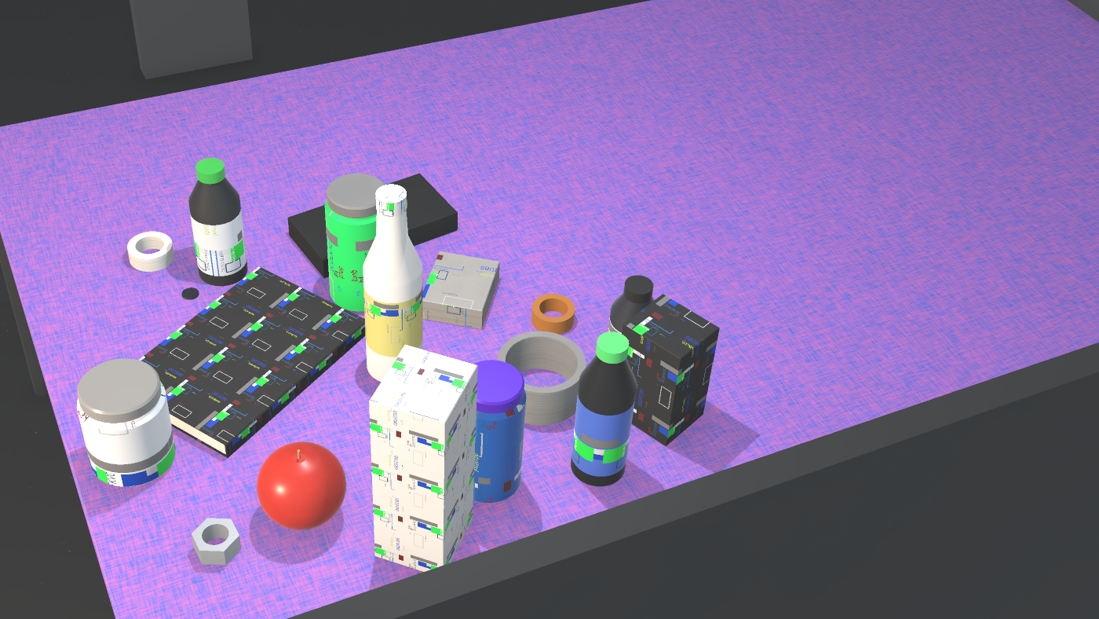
The actual distance between the jar at (125, 422) and point (680, 292) is close to 2 feet.
Of the jar at (125, 422) and point (477, 294), the more distant from the viewpoint is point (477, 294).
The book at (249, 357) sits 5 feet from the camera.
The bottle at (604, 413) has a depth from the camera of 4 feet.
The camera is separated from point (296, 375) by 5 feet.
